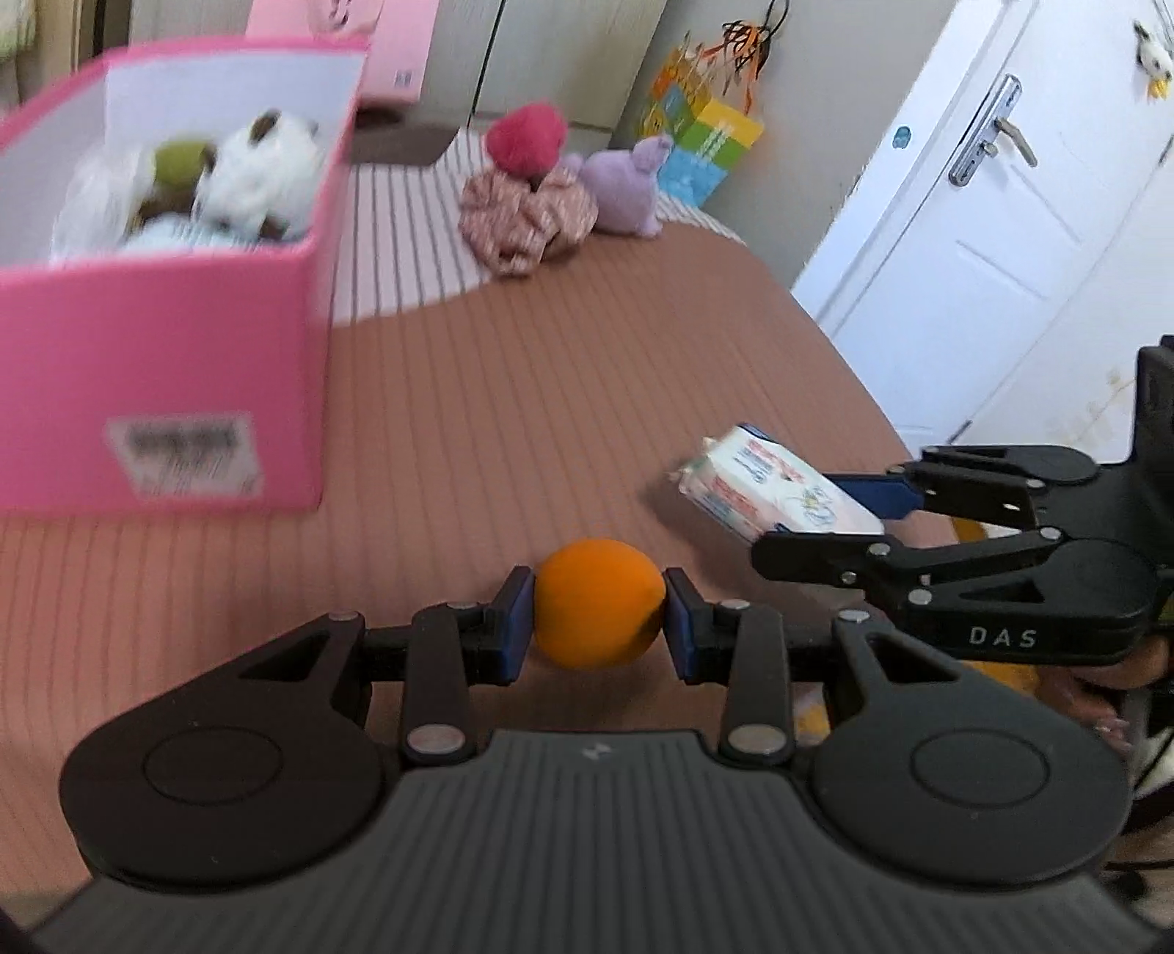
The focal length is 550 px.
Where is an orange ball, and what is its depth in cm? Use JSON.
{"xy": [596, 594], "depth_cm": 13.4}
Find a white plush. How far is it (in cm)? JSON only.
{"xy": [263, 177], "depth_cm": 22.1}
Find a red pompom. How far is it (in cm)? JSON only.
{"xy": [523, 144], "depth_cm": 31.1}
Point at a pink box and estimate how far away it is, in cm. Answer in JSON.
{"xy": [165, 382], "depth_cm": 11.1}
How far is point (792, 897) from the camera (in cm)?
3.5
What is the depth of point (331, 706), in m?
0.06
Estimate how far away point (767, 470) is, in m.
0.21
